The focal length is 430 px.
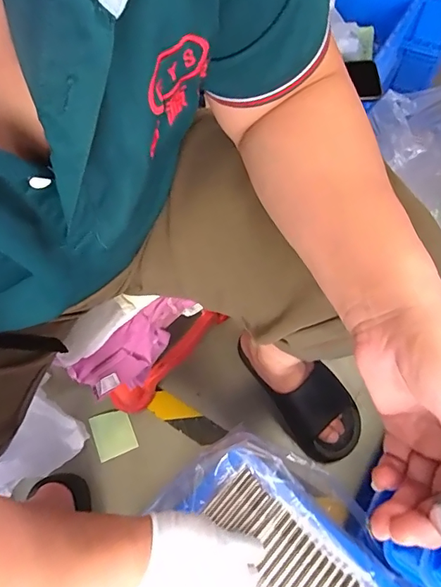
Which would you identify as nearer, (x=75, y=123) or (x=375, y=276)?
(x=75, y=123)

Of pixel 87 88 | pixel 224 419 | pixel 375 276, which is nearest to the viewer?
pixel 87 88

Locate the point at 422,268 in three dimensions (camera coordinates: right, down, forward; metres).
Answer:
(0.112, -0.014, 0.241)

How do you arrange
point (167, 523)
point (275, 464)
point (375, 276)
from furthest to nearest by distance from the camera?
point (275, 464) → point (167, 523) → point (375, 276)

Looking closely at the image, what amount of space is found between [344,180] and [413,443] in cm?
16.8

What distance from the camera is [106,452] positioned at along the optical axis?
2.349 ft

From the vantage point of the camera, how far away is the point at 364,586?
1.539 feet

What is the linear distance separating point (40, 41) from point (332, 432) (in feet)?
2.071

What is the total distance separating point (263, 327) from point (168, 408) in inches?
15.53

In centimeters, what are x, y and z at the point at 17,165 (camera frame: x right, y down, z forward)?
(-9.3, -5.9, 19.9)

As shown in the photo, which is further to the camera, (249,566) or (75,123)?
(249,566)

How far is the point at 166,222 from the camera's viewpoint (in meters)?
0.419

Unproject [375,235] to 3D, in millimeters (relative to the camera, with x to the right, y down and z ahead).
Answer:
(91, -34, 255)

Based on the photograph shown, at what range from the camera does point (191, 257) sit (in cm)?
41.9

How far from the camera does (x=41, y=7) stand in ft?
0.547

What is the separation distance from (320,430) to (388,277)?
479 millimetres

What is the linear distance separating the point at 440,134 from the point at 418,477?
0.689 meters

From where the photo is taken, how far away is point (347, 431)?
679mm

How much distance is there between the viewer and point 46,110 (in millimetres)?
193

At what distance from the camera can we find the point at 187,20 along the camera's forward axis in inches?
8.52

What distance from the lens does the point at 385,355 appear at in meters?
0.238

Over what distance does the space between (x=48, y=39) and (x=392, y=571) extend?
1.823 feet

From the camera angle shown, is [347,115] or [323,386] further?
[323,386]
